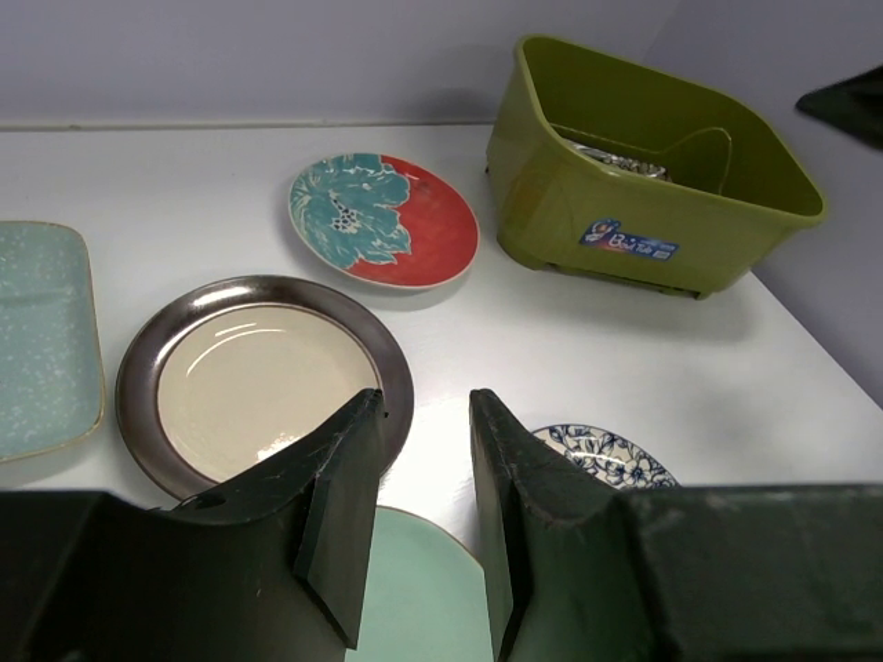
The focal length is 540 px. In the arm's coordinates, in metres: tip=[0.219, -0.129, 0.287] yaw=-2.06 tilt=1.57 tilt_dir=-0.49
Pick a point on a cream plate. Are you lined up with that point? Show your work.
Cream plate: at (262, 388)
Going straight down, the gripper lands at: (314, 613)
Offset right in the picture ≈ -0.065 m
Offset up in the picture ≈ 0.165 m
Picture right, in the arm's axes = (cos(yaw), sin(yaw)) = (cos(-2.06), sin(-2.06)) = (-0.470, -0.883)
Picture up, in the arm's axes = (-sin(yaw), cos(yaw)) = (0.883, -0.470)
Move = offset right × picture right + offset up × picture up = -0.065 × (-0.470, -0.883) + 0.165 × (0.883, -0.470) = (0.176, -0.020) m
Target = tip + move = (0.219, -0.129) + (0.176, -0.020) = (0.395, -0.149) m
Length of the move = √(0.176² + (-0.020)²) = 0.177 m
Lined up (within 0.02 m)? 0.177 ≥ 0.02, so no
